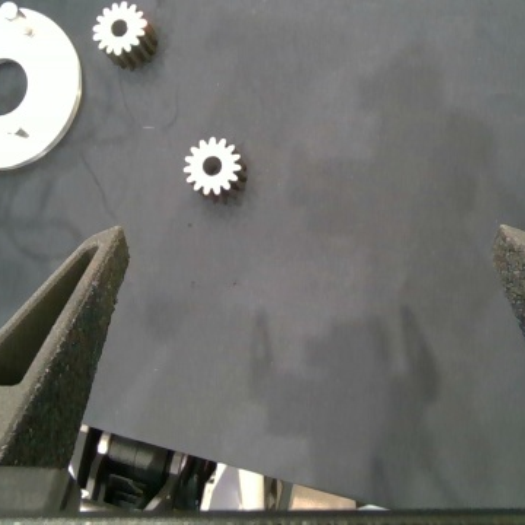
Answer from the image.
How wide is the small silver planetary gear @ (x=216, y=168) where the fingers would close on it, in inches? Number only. 1.5
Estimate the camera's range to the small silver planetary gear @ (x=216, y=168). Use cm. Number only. 35.2
